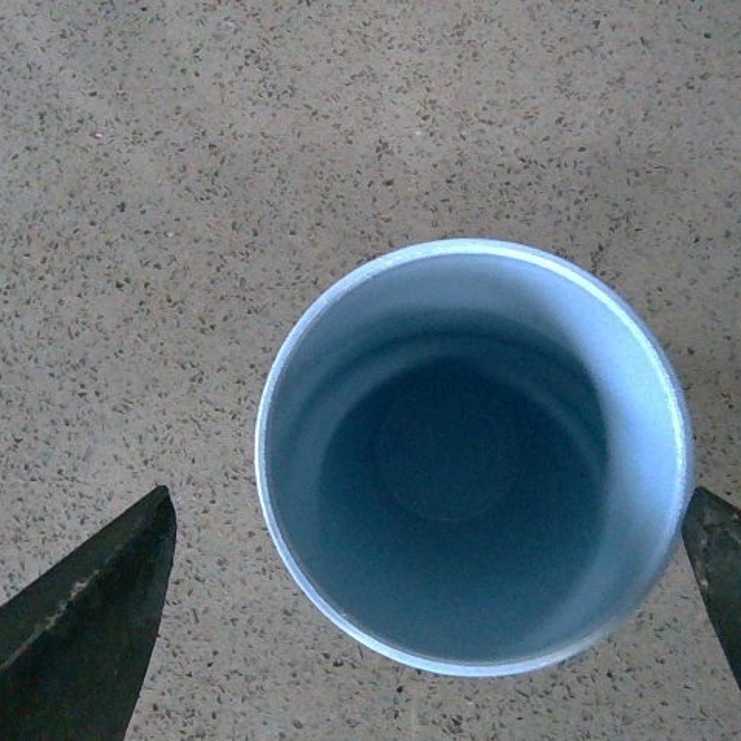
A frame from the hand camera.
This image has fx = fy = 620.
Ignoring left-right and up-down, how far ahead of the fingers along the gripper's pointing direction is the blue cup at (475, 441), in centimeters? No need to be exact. Approximately 10 centimeters.
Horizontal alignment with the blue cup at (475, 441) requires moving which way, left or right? Right.
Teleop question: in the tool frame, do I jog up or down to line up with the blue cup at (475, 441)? Down.
